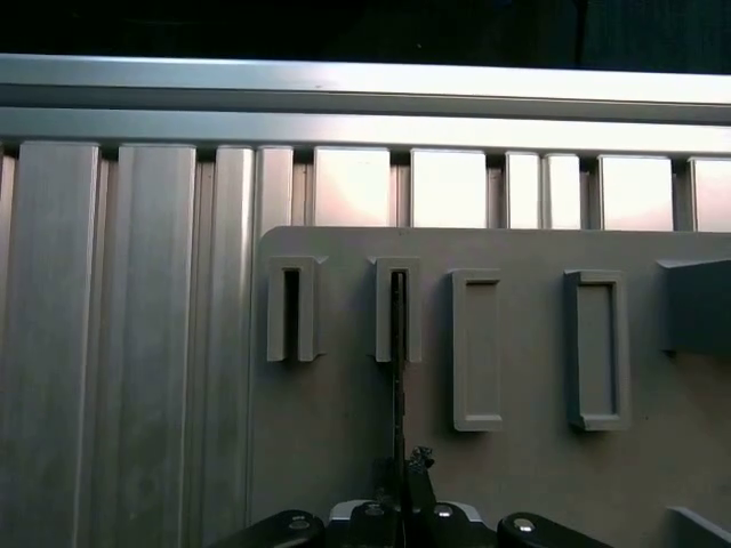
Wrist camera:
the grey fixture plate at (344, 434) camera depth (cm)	17.2
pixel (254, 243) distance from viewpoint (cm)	17.9
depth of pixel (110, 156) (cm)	18.2
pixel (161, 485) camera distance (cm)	17.3
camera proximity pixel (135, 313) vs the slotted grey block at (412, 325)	slotted grey block at (412, 325)
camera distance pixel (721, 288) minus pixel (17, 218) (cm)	-2.4
